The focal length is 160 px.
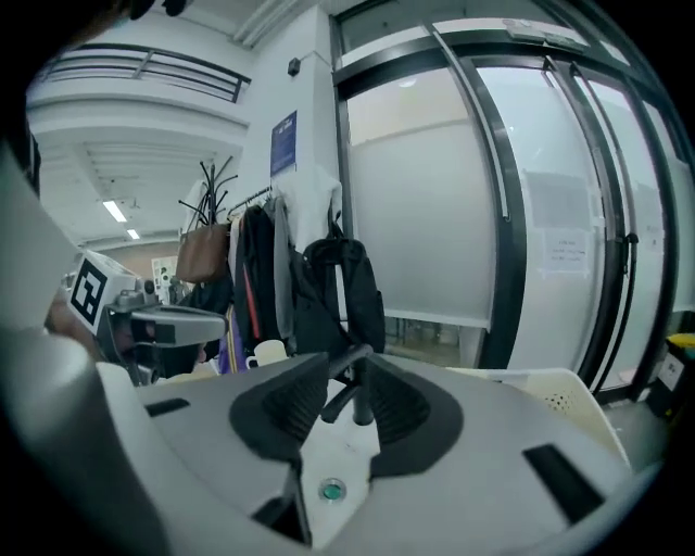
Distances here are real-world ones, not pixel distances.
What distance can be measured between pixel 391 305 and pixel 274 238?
0.852m

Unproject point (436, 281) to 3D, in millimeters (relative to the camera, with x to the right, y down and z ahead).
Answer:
(540, 36, 927)

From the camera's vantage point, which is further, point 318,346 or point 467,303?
point 467,303

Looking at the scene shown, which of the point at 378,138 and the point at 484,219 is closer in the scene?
the point at 484,219

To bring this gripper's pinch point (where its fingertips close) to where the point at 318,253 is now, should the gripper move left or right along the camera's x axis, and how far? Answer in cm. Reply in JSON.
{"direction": "left", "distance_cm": 10.0}

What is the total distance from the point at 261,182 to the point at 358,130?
0.866 meters

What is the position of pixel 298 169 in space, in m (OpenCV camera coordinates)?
(-0.304, -0.657, 0.893)

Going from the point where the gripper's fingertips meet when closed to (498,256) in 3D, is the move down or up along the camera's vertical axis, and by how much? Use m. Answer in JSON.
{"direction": "up", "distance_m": 0.152}

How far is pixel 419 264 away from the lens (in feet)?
3.170

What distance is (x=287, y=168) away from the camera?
944mm

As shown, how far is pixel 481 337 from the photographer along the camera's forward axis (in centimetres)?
81.6

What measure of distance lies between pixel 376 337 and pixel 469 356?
2.795ft

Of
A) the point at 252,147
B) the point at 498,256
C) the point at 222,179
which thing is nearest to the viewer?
the point at 498,256

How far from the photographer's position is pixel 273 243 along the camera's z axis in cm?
72.1

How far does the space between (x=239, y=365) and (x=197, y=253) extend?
25.21 inches

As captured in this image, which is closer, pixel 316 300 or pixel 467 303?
pixel 316 300

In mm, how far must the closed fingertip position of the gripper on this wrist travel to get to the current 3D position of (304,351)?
502

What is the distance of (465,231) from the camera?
2.575 feet

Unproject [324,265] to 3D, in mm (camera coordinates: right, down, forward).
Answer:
(-89, -40, 629)

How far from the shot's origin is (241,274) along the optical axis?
71.9 cm

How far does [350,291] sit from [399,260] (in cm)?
59.6

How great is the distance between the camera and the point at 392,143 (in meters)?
0.903

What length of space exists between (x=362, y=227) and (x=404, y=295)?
55.8 centimetres

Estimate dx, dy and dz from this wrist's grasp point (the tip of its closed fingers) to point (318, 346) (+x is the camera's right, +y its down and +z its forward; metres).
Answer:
(-0.087, 0.183, 0.408)

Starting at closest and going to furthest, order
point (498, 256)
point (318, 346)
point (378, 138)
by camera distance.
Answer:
point (318, 346) < point (498, 256) < point (378, 138)

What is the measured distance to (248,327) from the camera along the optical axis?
71.9 cm

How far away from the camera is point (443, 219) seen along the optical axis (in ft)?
2.757
